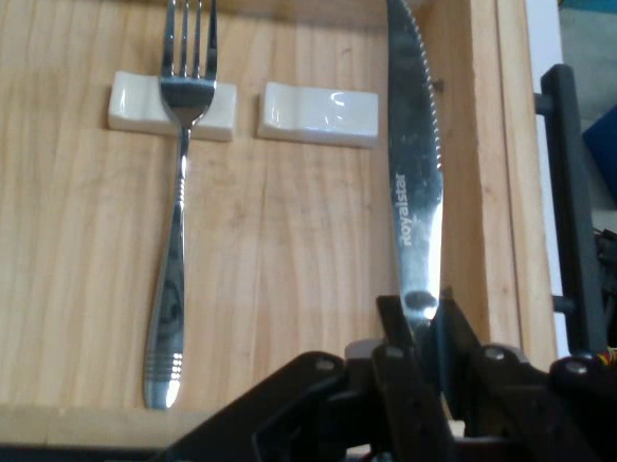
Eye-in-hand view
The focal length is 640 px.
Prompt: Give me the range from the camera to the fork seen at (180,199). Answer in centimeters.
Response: 38.1 centimeters

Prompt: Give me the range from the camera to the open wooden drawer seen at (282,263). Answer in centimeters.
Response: 38.5 centimeters

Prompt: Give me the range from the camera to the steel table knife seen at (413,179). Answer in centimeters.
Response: 18.2 centimeters

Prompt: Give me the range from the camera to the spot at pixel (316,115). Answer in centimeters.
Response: 40.1 centimeters

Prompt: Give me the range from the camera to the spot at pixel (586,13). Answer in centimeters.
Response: 125.9 centimeters

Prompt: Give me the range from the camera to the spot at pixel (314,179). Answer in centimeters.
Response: 40.5 centimeters

